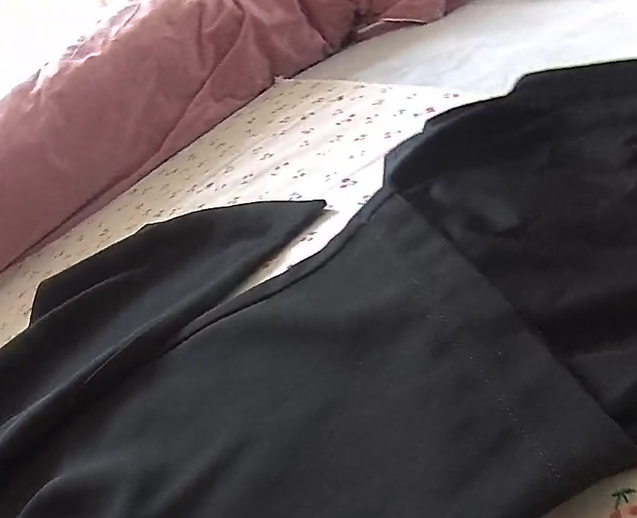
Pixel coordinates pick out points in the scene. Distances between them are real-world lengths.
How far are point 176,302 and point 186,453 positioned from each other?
14.7 cm

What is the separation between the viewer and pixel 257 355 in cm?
28.6

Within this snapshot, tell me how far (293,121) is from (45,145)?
30.1cm

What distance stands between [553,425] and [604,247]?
0.309 feet

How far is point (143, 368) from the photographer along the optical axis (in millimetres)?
332

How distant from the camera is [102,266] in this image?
457mm

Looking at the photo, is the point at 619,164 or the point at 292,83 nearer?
the point at 619,164

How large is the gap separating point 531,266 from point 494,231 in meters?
0.031

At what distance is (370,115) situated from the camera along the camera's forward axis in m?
0.533

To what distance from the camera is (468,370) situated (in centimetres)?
20.5

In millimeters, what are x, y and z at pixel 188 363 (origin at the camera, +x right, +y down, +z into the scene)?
(-65, 50, 310)

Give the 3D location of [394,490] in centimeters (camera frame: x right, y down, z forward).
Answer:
(2.3, 7.1, 18.6)

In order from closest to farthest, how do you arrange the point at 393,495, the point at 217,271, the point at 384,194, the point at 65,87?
the point at 393,495 → the point at 384,194 → the point at 217,271 → the point at 65,87

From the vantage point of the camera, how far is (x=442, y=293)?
0.243 metres

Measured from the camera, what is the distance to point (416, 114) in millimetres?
490

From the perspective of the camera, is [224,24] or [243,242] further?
[224,24]

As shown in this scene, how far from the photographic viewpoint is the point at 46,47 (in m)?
2.233

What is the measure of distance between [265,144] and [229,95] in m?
0.219

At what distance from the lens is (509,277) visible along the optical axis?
239 mm

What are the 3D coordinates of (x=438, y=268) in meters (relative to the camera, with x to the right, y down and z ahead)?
(0.048, 0.003, 0.256)

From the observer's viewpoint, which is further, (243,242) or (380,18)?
(380,18)

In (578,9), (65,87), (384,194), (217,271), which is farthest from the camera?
(65,87)

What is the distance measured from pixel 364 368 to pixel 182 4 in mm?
692
